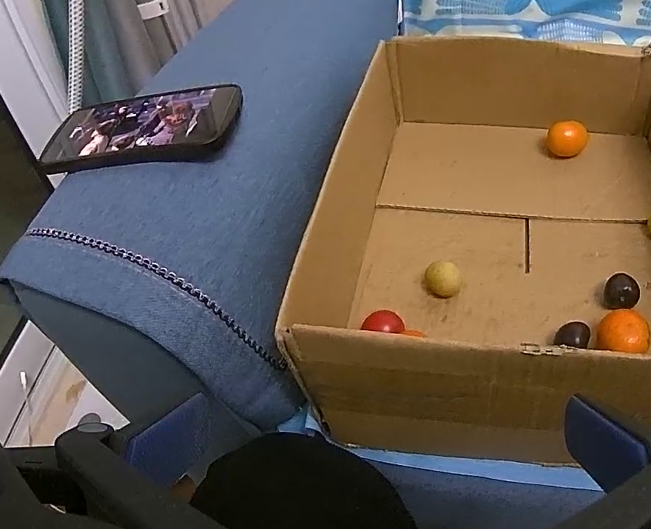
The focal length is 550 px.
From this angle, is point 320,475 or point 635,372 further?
point 320,475

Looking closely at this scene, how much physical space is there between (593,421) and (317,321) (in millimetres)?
247

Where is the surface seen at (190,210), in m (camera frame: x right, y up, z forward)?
(-0.088, 0.035, 0.345)

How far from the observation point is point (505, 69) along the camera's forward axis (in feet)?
1.579

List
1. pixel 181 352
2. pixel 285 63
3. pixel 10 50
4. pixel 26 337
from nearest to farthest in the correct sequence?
pixel 181 352 → pixel 285 63 → pixel 10 50 → pixel 26 337

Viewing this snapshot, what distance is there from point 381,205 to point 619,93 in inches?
10.22

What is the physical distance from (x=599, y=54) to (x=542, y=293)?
0.239 metres

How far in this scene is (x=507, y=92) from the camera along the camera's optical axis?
0.500 meters

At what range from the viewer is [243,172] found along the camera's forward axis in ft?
1.238

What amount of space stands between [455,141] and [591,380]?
32.9cm

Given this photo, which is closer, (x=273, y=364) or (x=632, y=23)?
(x=273, y=364)

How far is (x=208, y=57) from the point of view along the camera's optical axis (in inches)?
18.60

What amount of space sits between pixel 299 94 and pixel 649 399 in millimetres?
352

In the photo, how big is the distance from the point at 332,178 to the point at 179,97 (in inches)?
5.56

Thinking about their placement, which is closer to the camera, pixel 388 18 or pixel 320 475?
pixel 320 475

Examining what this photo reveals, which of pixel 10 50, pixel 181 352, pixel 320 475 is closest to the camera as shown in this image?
pixel 181 352

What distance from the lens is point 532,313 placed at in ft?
1.254

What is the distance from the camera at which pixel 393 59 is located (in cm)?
50.6

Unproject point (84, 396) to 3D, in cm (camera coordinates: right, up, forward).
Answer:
(-48.7, -25.8, 99.8)

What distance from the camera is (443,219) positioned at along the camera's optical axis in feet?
1.521

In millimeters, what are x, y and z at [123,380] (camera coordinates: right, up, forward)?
(-145, -81, 366)

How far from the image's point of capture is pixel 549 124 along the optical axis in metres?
0.510

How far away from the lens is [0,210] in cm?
118.0
